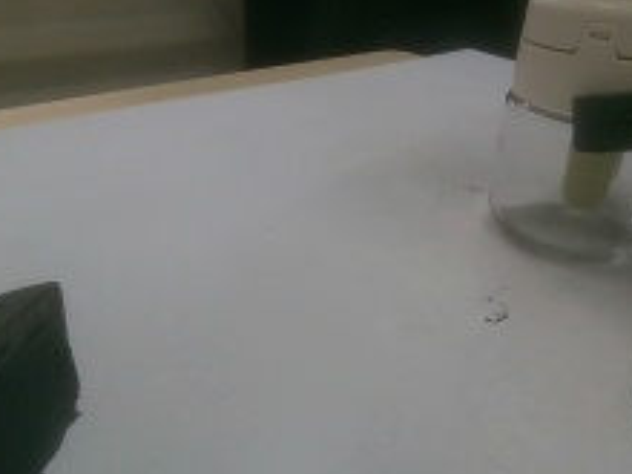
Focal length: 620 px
Between the jar at (616, 33) and the point at (225, 176), what's the distance (mm)? Number only.
Answer:
201
Between the point at (509, 458) and the point at (153, 1), what's the distance (mm)? Number only.
Answer:
1710
Between the point at (555, 228) and the point at (265, 179), what's the distance (mm)? Number only.
Answer:
154
